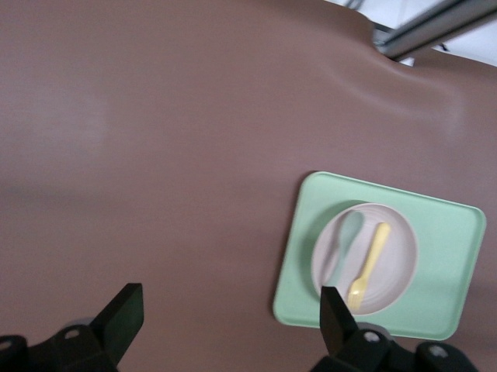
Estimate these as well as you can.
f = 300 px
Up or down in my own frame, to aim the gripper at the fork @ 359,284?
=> down
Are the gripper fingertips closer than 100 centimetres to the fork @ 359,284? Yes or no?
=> yes
